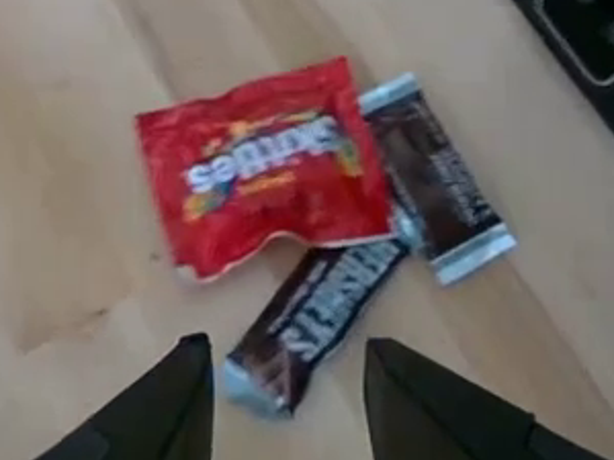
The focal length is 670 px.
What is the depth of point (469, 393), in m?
0.083
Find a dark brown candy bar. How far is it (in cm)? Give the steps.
Pixel: (299, 328)
Edge pixels: (244, 406), (361, 245)
Span in pixels = √((361 − 244)² + (406 − 245)²) = 199 px
Physical span ≈ 6.7 cm
Depth = focal length × physical span ÷ span in pixels = 670 × 6.7 ÷ 199 = 22.6 cm
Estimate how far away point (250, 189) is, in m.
0.226
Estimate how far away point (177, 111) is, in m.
0.245
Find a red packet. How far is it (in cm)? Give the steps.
Pixel: (258, 154)
Edge pixels: (158, 204), (373, 145)
Span in pixels = √((373 − 158)² + (204 − 145)²) = 223 px
Physical span ≈ 7.9 cm
Depth = focal length × physical span ÷ span in pixels = 670 × 7.9 ÷ 223 = 23.7 cm
